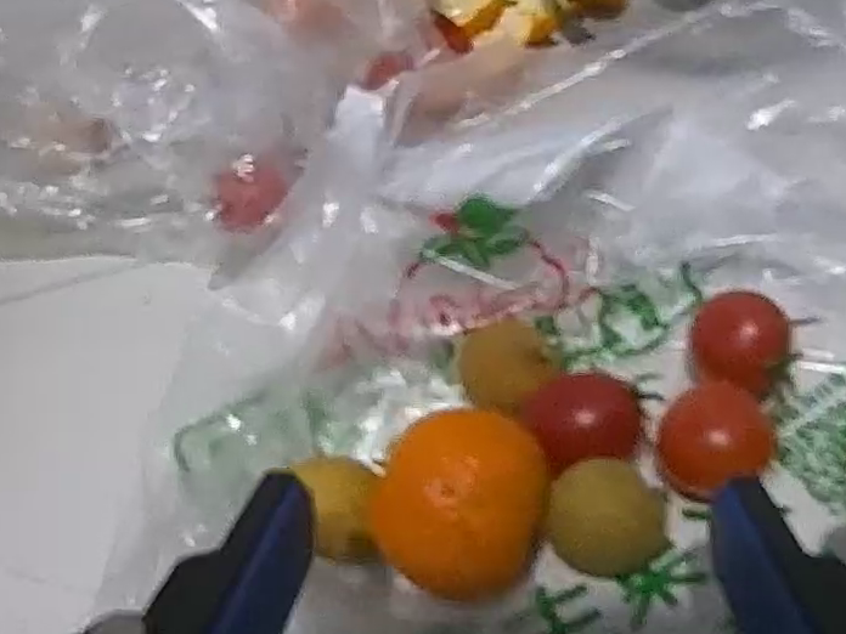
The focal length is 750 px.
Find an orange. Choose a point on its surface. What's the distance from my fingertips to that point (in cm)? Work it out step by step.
Where the fingertips would meet: pixel (503, 494), depth ≈ 13.1 cm
Orange: pixel (460, 501), depth ≈ 14.2 cm
Forward = object depth - fingertip depth = 14.2 - 13.1 = 1.1 cm
Right of the fingertips ≈ -0.9 cm
Down from the fingertips ≈ 0.4 cm
Distance = sqrt(forward^2 + right^2 + down^2) = sqrt(1.1^2 + (-0.9)^2 + 0.4^2) = 1.5 cm
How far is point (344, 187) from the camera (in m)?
0.20
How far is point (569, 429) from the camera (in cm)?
16.9
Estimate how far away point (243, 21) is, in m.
0.24
